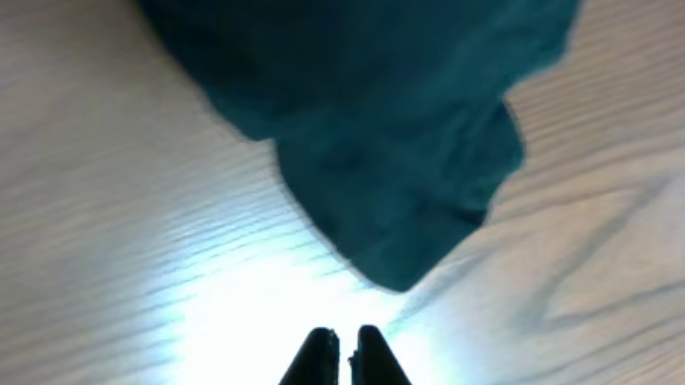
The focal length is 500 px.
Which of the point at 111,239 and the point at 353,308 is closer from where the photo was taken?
the point at 111,239

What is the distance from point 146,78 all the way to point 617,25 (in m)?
0.228

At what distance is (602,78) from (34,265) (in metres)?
0.279

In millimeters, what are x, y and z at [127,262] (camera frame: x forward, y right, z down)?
(212, -93, 30)

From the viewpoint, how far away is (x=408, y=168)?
0.732ft

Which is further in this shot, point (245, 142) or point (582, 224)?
point (582, 224)

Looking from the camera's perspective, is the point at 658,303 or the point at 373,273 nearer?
the point at 373,273

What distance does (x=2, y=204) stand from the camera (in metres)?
0.198

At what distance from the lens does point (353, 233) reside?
230 mm

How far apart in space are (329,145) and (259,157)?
0.103ft

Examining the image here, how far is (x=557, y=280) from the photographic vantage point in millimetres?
262

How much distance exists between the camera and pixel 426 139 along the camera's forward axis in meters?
0.220

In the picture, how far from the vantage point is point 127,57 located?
0.200 meters

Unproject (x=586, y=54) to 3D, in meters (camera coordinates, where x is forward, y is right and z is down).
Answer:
(0.246, 0.122, -0.069)

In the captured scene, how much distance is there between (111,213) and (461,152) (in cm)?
15.7

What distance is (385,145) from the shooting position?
21.8 centimetres

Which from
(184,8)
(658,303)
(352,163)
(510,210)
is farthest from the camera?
(658,303)

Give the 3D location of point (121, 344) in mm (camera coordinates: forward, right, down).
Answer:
(217, -97, 67)

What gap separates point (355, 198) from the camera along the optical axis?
225mm

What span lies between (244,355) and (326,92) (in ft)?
0.412

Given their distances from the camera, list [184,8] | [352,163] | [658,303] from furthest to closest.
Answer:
[658,303], [352,163], [184,8]

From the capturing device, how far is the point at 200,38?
0.200 metres

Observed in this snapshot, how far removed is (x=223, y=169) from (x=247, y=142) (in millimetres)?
16
